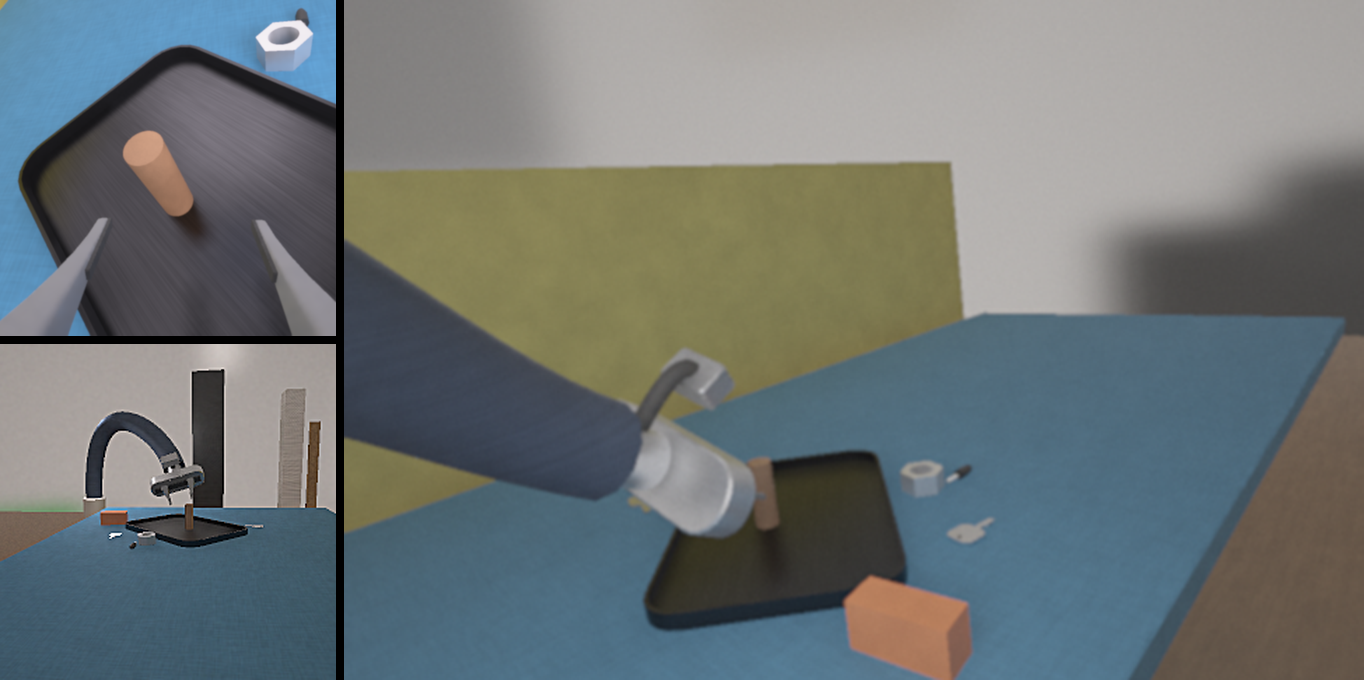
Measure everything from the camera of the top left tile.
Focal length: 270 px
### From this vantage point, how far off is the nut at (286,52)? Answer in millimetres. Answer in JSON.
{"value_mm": 208}

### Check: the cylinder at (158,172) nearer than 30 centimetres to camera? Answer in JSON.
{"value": true}

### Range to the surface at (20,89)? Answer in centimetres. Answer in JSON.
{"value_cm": 34.8}

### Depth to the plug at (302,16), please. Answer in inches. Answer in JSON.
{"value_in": 9.3}

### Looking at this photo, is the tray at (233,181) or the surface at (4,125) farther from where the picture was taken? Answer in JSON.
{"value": "surface at (4,125)"}

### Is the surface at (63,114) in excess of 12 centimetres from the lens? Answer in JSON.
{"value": true}

